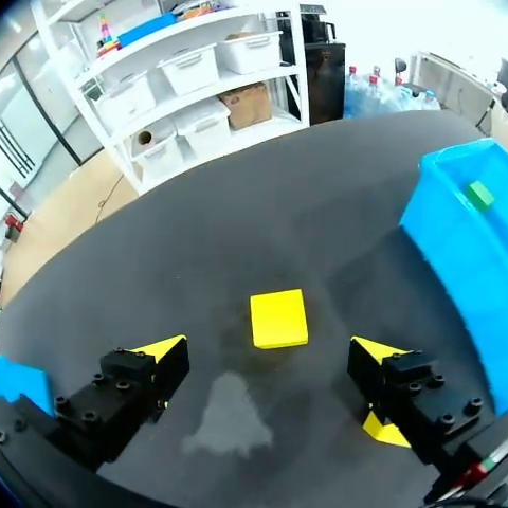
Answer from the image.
The depth at the yellow cube at pixel (276,312) is 12.6 centimetres.
The estimated width of the yellow cube at pixel (276,312) is 3.0 centimetres.
